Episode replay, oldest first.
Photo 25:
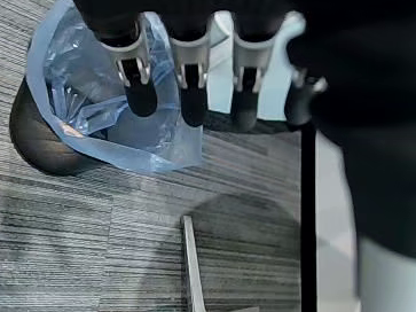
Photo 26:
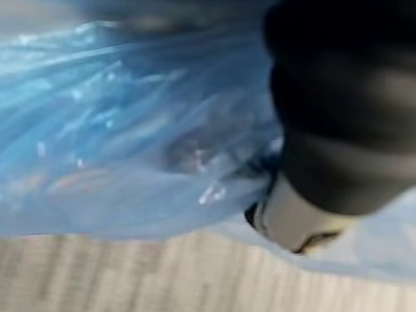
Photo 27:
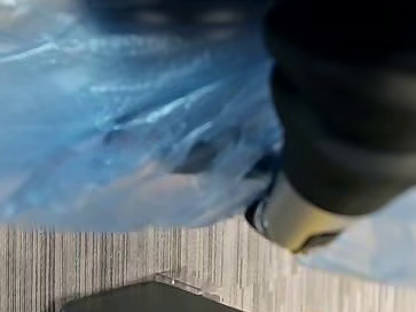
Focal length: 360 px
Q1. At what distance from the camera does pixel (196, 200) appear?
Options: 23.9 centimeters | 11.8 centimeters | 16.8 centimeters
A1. 11.8 centimeters

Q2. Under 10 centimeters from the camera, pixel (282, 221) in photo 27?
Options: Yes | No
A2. Yes

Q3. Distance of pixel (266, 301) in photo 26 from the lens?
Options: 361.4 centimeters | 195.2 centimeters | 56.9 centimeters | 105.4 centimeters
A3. 105.4 centimeters

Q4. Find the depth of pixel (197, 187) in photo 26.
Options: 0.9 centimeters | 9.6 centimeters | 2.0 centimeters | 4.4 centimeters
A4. 9.6 centimeters

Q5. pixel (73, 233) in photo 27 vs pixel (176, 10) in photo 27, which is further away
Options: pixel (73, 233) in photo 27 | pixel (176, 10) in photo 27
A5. pixel (73, 233) in photo 27

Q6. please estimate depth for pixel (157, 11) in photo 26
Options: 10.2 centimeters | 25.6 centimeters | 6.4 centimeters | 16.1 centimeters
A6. 10.2 centimeters

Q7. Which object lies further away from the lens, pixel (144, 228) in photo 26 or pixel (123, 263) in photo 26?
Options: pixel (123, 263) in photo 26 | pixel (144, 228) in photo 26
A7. pixel (123, 263) in photo 26

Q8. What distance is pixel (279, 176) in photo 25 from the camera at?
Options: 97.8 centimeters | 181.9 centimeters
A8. 97.8 centimeters

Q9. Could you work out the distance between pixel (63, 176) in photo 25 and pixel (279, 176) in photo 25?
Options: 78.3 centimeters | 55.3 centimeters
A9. 55.3 centimeters

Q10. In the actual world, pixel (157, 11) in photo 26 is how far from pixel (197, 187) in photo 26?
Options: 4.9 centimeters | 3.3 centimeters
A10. 4.9 centimeters

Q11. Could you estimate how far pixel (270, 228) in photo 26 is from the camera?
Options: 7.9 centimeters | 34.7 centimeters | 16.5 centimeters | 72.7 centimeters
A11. 7.9 centimeters

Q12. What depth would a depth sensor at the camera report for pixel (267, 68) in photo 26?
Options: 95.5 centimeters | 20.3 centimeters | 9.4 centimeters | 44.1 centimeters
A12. 9.4 centimeters

